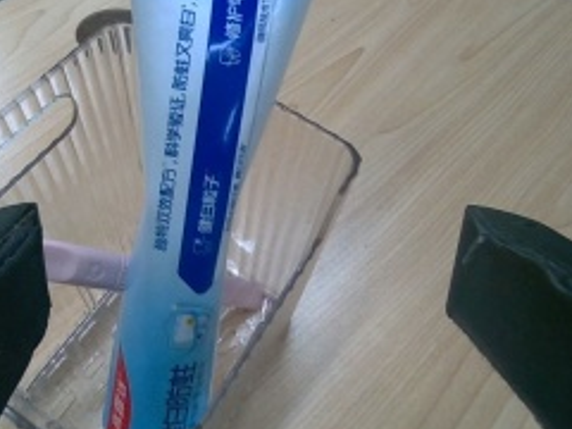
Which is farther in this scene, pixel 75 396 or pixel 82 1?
pixel 82 1

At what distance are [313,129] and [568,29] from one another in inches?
12.07

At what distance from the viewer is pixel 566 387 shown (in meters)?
0.08

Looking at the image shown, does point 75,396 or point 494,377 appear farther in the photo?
point 494,377

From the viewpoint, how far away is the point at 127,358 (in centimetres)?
14.8

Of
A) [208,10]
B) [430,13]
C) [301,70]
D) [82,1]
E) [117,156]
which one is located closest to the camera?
[208,10]

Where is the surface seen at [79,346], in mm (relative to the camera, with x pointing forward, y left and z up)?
(213, 90, -58)

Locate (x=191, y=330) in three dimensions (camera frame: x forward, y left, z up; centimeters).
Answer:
(14.1, 2.7, -3.2)

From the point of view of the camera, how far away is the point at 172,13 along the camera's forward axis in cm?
12.0

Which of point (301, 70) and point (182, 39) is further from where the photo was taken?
point (301, 70)

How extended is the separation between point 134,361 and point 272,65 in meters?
0.09

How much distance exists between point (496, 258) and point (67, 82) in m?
0.13

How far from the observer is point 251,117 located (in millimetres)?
130

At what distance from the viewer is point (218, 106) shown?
0.12 meters

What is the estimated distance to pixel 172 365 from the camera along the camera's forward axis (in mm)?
144

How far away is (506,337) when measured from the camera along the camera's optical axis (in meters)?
0.09

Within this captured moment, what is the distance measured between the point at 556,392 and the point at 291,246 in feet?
0.40

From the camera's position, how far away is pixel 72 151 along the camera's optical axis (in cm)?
17.3

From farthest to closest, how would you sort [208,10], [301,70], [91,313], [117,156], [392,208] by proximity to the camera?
[301,70] > [392,208] > [91,313] > [117,156] > [208,10]

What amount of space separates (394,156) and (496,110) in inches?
3.02

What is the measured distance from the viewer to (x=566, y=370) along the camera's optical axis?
8.0cm

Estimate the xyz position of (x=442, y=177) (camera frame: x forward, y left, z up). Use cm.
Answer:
(29.3, -8.2, 1.9)
